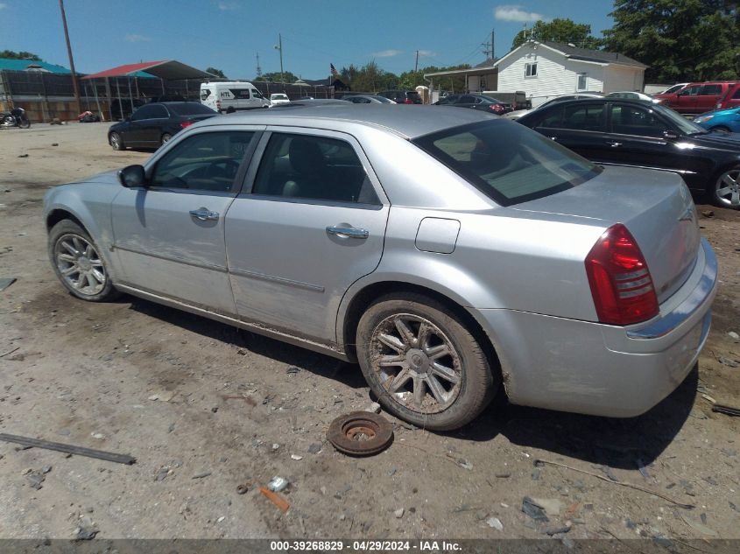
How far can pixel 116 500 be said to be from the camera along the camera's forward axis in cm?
263

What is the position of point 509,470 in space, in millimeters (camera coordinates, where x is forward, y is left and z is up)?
(2771, -693, -963)

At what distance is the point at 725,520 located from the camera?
2.40 m

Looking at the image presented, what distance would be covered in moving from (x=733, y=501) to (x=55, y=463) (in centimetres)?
330

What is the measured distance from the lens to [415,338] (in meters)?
2.99

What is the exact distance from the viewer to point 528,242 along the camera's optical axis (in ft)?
8.25

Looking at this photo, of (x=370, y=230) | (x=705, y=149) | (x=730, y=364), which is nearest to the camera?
(x=370, y=230)

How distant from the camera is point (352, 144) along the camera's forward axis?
3.19 metres

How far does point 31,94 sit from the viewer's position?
39.2 m

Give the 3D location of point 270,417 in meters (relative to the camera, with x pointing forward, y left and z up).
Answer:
(3.26, 0.59, -0.82)

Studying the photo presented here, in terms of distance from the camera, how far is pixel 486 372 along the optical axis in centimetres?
278

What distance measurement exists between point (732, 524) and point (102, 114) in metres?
48.2

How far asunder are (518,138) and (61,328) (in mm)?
3829

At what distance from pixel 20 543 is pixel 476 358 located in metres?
2.19

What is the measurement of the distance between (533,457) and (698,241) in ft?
4.99

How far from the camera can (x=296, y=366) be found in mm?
3855

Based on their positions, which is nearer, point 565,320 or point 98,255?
point 565,320

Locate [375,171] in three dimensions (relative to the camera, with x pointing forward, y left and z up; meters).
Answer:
(3.06, -0.03, 0.58)

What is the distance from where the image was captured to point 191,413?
3.32 meters

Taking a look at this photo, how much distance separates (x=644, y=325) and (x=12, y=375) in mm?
3919

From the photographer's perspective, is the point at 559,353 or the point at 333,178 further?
the point at 333,178

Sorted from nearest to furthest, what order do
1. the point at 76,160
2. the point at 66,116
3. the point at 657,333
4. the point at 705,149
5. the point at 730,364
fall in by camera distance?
the point at 657,333
the point at 730,364
the point at 705,149
the point at 76,160
the point at 66,116

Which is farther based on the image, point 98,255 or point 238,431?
point 98,255
